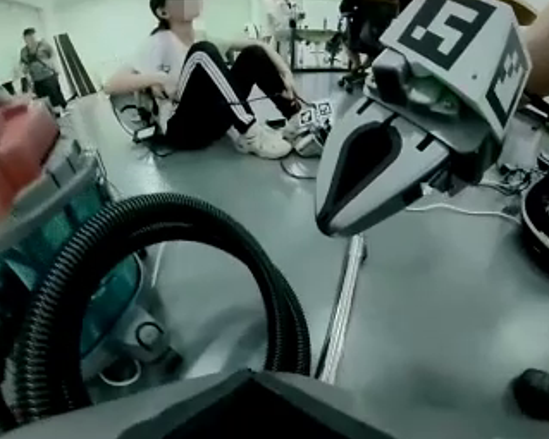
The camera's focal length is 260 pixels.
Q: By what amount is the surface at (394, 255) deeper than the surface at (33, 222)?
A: 42.7 centimetres
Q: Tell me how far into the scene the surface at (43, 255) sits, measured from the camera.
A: 23.4 centimetres
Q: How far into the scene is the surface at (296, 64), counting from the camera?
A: 340.2 centimetres
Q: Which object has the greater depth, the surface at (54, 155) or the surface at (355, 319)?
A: the surface at (355, 319)
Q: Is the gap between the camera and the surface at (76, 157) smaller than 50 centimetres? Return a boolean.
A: true
